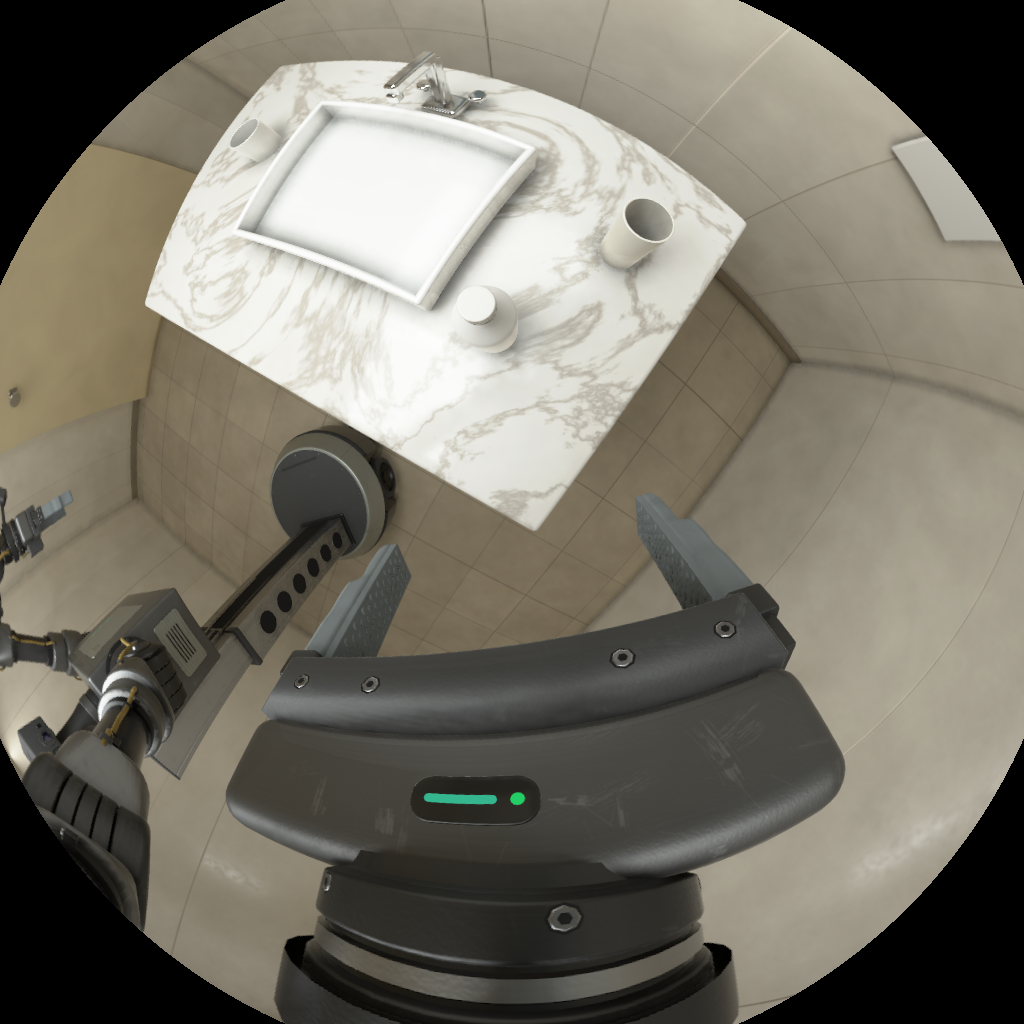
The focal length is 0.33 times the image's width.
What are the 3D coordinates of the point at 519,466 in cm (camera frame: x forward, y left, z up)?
(49.4, -1.1, 6.7)

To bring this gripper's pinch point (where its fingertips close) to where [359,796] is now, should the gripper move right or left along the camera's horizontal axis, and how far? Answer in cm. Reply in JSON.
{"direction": "left", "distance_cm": 2.6}

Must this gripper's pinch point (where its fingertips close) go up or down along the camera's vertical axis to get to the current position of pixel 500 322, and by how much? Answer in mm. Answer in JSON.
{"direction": "up", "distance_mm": 186}

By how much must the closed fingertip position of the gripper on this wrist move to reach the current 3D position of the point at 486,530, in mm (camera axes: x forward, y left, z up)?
(1311, 113, -68)

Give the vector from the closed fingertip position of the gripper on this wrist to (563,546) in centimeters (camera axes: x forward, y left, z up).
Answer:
(133.7, -22.8, -14.1)

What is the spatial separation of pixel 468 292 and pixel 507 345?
154 millimetres

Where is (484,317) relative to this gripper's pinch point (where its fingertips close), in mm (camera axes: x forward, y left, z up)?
(84, 24, 166)

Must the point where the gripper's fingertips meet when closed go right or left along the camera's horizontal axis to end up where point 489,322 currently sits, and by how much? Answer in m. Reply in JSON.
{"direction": "left", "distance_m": 0.022}

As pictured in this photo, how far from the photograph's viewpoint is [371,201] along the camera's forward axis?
1.022 feet

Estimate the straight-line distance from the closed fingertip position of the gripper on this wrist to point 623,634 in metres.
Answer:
0.096

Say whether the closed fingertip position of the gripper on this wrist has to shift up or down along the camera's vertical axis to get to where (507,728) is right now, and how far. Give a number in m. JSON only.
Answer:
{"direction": "down", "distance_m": 0.023}

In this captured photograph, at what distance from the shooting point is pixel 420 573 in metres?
1.568

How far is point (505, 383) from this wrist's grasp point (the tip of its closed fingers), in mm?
349

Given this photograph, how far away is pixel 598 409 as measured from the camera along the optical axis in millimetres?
456

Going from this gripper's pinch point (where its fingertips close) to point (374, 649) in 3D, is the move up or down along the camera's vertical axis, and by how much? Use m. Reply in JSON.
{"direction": "down", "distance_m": 0.039}

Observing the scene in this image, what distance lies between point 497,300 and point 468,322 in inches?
1.67

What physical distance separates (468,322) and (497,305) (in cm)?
3.7

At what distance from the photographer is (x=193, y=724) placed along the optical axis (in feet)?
1.214

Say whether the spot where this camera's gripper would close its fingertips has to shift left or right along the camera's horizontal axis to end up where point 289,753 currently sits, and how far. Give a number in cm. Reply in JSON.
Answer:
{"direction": "left", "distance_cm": 4.4}

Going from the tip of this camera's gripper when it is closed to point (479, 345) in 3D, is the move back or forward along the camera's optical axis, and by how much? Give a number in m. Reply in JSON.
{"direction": "forward", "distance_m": 0.151}
